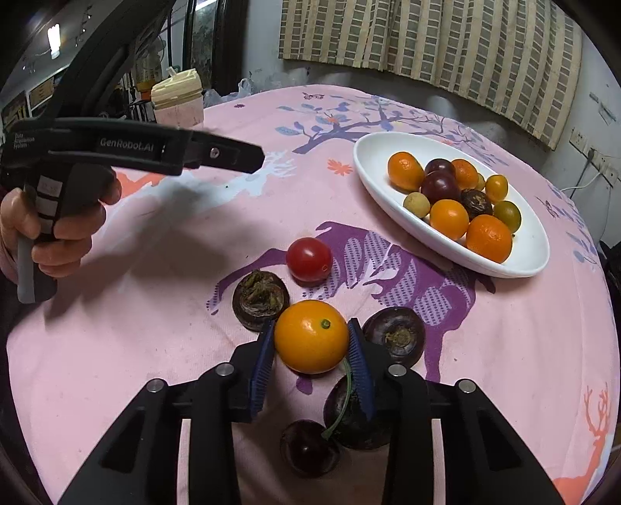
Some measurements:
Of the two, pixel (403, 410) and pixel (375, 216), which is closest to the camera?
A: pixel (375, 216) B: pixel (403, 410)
B

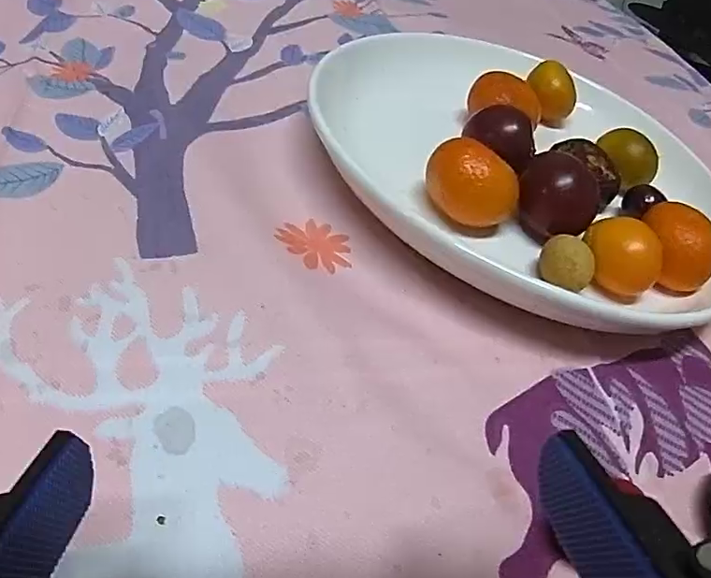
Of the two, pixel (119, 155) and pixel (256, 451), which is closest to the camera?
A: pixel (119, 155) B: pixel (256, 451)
B

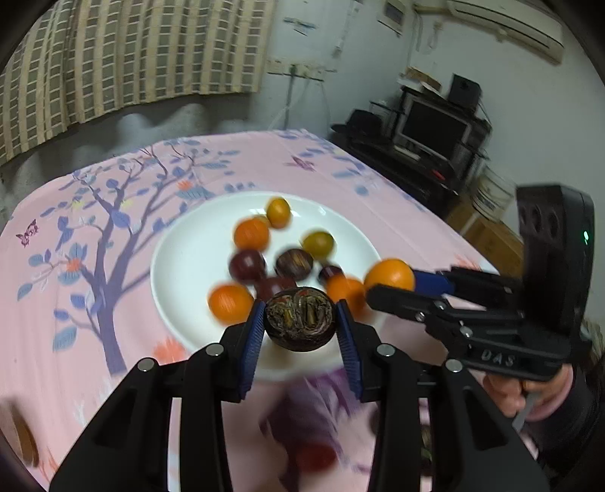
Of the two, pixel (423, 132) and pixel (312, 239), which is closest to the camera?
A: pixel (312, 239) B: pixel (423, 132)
A

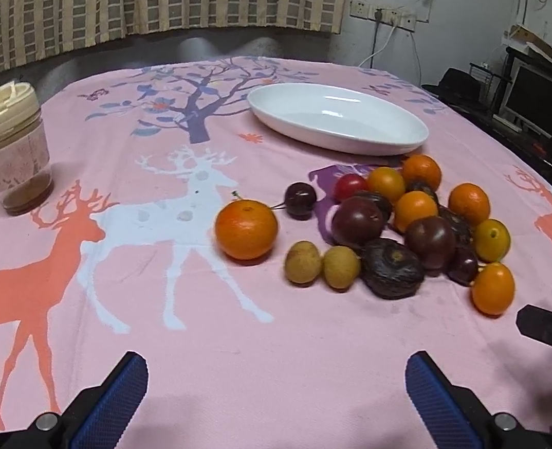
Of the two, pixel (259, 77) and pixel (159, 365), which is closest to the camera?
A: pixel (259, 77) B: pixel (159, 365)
B

